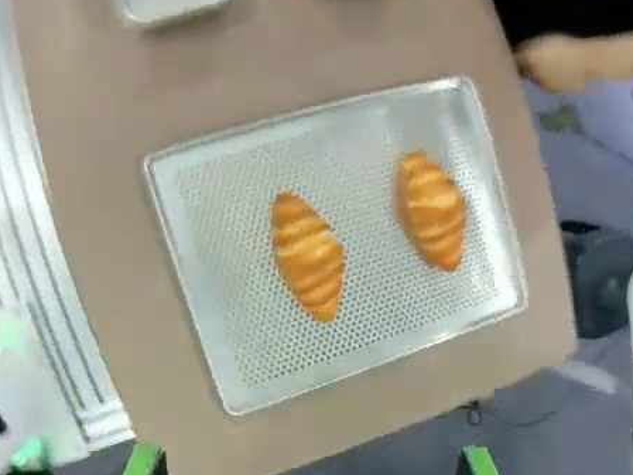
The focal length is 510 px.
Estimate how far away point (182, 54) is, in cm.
51.1
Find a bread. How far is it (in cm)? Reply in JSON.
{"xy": [308, 252], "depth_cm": 52.3}
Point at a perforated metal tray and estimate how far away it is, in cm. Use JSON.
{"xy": [334, 153], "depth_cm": 56.1}
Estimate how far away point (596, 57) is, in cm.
56.7
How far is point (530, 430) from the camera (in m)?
1.767
